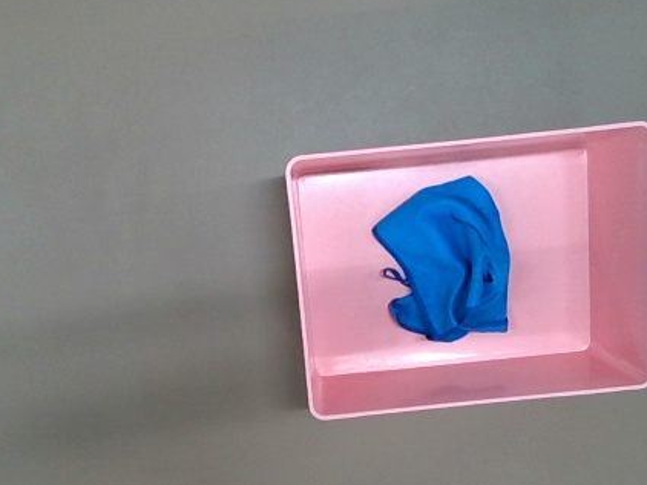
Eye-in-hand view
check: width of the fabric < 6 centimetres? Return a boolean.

false

